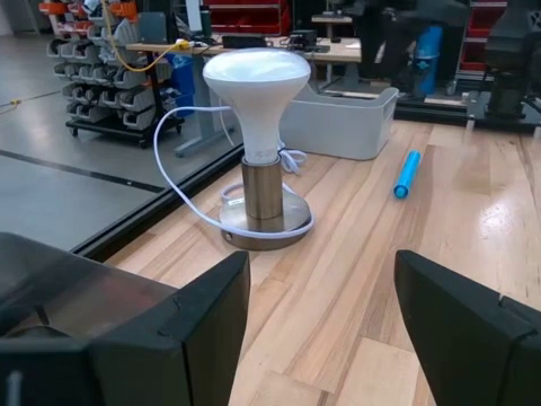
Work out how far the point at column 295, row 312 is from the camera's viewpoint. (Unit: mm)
290 millimetres
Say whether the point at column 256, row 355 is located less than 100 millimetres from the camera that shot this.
nope
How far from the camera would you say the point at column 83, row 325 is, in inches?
10.7 inches
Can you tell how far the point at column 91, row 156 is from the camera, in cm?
302.1 centimetres
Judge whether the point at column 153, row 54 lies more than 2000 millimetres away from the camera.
yep
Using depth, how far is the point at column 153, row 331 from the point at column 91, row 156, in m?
3.303 metres
